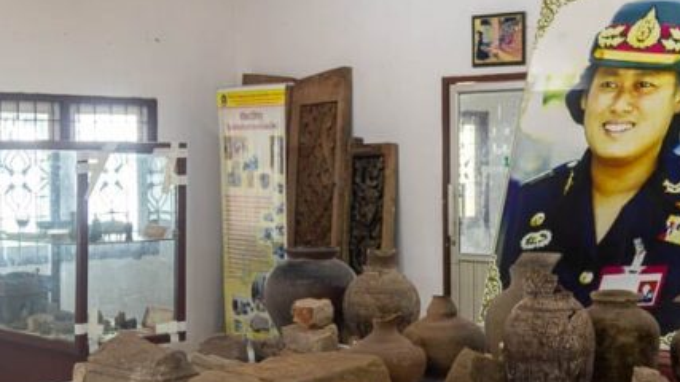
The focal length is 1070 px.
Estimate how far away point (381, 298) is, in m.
3.84
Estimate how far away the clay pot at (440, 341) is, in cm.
367.2
